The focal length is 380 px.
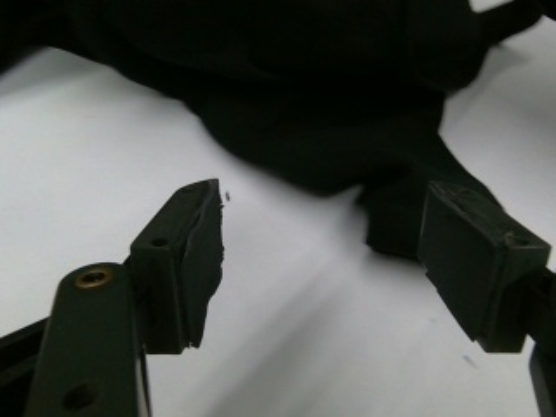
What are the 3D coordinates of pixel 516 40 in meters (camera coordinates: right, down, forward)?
(0.176, -0.123, 0.266)

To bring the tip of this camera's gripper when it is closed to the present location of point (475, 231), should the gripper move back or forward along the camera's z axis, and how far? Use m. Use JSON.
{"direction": "back", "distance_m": 0.036}

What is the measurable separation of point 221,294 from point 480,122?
17.5cm

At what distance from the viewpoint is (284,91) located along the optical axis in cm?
19.8

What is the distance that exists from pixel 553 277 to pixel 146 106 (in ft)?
0.616

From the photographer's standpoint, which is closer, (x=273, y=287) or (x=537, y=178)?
(x=273, y=287)

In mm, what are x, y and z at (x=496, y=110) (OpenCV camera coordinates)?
(132, -59, 220)

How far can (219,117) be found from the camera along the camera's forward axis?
0.192 metres

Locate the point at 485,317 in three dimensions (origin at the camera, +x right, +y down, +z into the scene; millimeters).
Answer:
(41, 22, 72)

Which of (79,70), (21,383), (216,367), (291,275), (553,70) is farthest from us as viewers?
(553,70)

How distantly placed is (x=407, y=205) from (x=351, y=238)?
0.028 meters

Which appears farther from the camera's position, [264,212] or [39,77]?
[39,77]

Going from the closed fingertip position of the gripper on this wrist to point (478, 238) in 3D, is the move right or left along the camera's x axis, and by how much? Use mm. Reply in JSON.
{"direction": "right", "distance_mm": 24}

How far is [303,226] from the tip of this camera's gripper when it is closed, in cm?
5.5

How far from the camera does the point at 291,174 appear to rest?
0.180 meters

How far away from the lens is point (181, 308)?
76 millimetres

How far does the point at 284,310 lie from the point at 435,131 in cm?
12.9

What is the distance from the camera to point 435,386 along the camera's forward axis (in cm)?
13.4

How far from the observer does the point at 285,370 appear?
0.133 meters

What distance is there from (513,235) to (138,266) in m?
0.073

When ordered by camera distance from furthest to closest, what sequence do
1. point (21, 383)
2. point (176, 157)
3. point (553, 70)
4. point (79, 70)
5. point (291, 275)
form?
point (553, 70) → point (79, 70) → point (176, 157) → point (291, 275) → point (21, 383)

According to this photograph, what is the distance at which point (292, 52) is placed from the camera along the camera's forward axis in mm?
181

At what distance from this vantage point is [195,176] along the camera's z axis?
0.577ft

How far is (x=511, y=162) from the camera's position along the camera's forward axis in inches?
7.79

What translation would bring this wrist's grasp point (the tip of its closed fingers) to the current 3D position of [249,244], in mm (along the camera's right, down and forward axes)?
(-28, 13, 48)

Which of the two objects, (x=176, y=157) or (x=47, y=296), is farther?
(x=176, y=157)

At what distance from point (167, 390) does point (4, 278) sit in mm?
75
